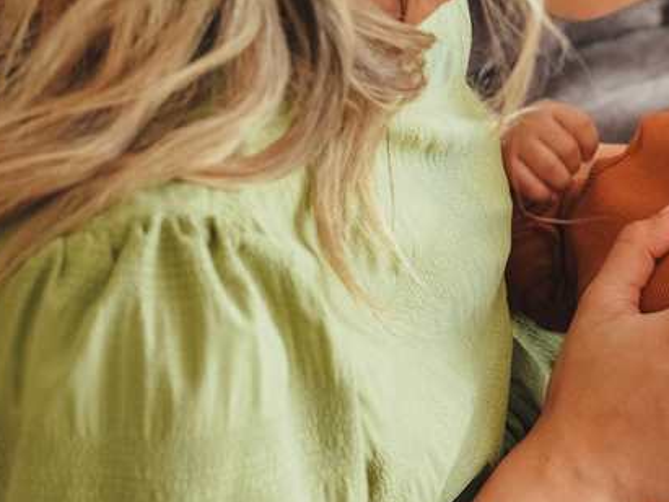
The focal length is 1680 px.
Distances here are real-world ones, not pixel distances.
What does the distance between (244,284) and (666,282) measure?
40cm

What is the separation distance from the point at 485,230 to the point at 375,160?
6.6 inches

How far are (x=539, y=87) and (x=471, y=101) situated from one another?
48cm

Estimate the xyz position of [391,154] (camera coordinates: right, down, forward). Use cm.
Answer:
(3, -6, 98)

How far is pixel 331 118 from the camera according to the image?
0.84 metres

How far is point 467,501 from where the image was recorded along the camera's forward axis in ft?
3.44

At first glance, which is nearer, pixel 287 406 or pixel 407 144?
pixel 287 406

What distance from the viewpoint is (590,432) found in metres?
1.00

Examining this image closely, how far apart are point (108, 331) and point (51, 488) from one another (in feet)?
0.24

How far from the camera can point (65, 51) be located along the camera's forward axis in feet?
2.65

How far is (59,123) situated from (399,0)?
210 mm

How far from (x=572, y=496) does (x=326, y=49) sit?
1.06ft

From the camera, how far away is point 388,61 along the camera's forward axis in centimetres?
87

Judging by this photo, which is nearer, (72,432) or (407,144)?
(72,432)

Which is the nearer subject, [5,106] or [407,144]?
[5,106]

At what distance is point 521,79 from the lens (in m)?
0.92

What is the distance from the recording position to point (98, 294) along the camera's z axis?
0.78m

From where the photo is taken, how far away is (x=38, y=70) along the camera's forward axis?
2.67 ft

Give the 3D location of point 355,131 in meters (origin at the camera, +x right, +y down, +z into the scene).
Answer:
(0.01, -0.06, 0.86)

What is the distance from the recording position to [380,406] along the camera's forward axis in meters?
0.87

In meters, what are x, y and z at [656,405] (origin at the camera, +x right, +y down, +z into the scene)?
(0.19, 0.09, 0.99)
